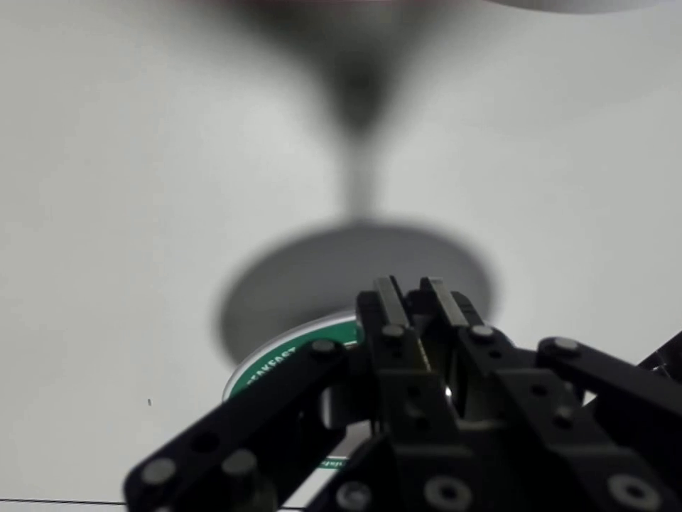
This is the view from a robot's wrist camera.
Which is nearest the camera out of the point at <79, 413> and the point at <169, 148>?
the point at <169, 148>

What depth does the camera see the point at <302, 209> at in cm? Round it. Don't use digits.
twenty-three centimetres

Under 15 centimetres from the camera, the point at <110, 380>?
nope

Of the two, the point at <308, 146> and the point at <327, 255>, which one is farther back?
the point at <327, 255>

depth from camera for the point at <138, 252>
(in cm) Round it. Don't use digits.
twenty-four centimetres

